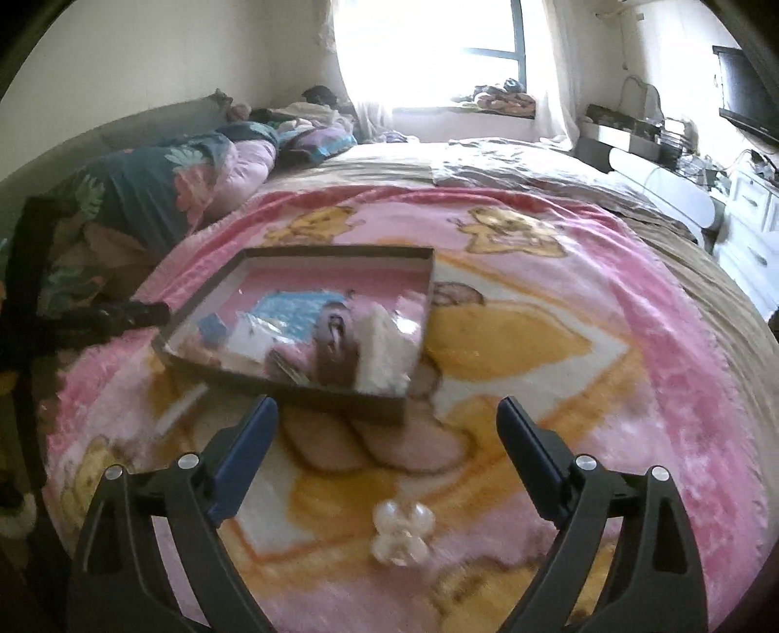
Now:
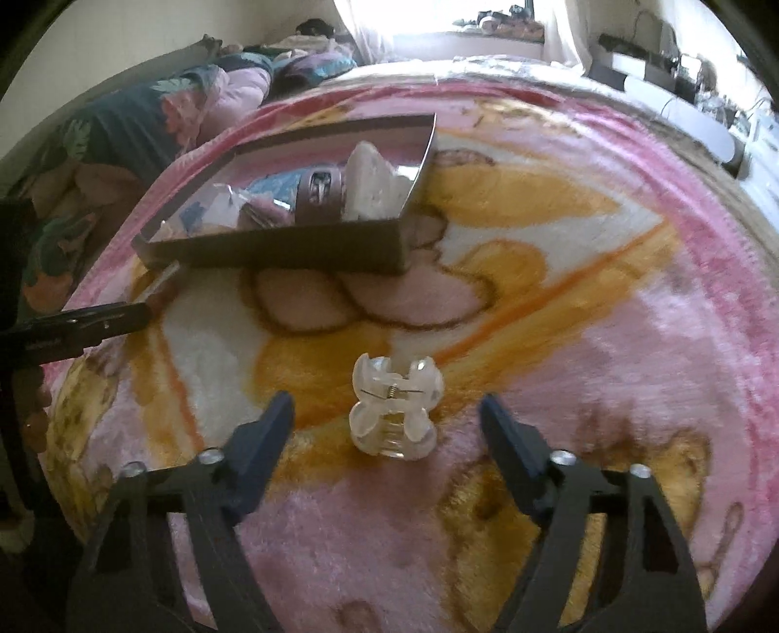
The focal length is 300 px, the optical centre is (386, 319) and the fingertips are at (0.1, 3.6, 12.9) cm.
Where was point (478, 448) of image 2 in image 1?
[456, 557]
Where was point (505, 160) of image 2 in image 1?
[494, 297]
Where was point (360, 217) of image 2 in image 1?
[374, 389]
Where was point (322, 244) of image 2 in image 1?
[341, 402]
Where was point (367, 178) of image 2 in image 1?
[379, 346]
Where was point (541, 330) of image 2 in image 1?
[507, 473]
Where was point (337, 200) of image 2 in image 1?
[350, 351]
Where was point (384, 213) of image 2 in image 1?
[393, 382]
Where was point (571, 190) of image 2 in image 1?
[549, 331]
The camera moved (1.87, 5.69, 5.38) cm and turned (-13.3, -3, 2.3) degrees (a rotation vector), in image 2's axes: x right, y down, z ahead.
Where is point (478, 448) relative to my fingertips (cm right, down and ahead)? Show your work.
In image 1: (456, 557)
Lens distortion: too large to triangulate
Depth by eye ≈ 11.0 cm
Right of the camera ≈ 3.8 cm
Down from the camera ≈ 5.2 cm
From the fingertips = (right, down, depth) − fingertips = (3.8, 5.2, 11.0) − (0.1, 3.6, 12.9) = (3.7, 1.6, -1.9) cm
If I closed now, would that point be between the fingertips? maybe
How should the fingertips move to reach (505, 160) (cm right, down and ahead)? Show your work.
In image 1: (494, 297)
Lens distortion: too large to triangulate
Depth by eye ≈ 25.9 cm
Right of the camera ≈ 12.2 cm
Down from the camera ≈ -16.4 cm
From the fingertips = (right, down, depth) − fingertips = (12.2, -16.4, 25.9) − (0.1, 3.6, 12.9) = (12.1, -20.0, 13.0) cm
If I closed now, would that point be between the fingertips? no
